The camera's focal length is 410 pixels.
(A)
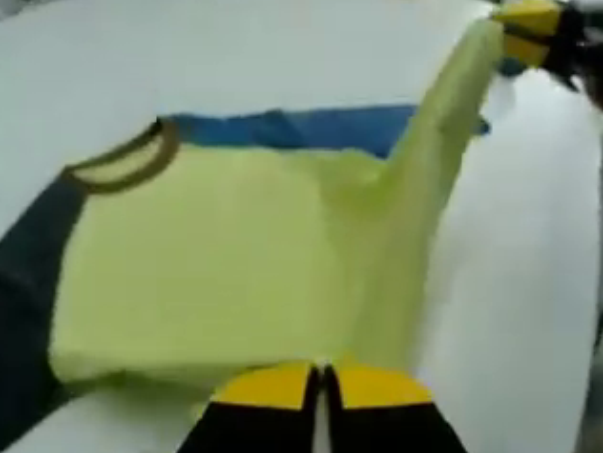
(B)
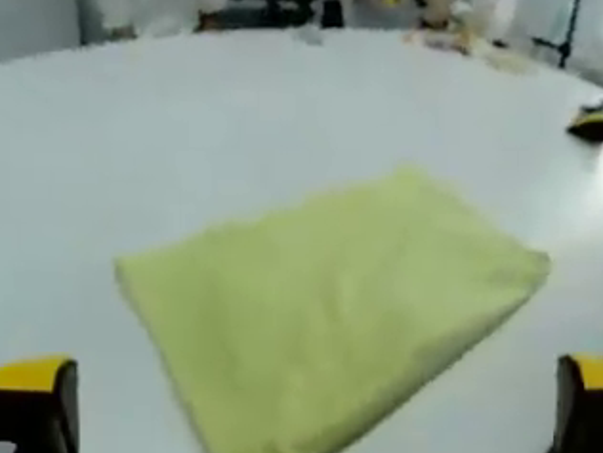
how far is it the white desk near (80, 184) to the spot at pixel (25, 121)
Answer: 24.9 cm
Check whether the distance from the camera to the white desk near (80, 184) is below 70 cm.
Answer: yep
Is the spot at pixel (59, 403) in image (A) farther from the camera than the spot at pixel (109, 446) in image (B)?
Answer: nope
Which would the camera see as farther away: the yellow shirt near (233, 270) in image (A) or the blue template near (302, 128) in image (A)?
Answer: the blue template
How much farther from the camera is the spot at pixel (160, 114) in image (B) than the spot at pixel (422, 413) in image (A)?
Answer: 49.9 cm
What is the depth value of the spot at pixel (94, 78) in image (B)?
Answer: 69.9 cm
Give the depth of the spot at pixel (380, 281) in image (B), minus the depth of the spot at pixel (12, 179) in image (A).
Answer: 13.8 cm
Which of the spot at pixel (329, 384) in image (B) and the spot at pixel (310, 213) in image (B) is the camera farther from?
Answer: the spot at pixel (310, 213) in image (B)
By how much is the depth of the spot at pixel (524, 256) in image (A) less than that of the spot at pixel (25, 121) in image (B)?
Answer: 34.9 cm
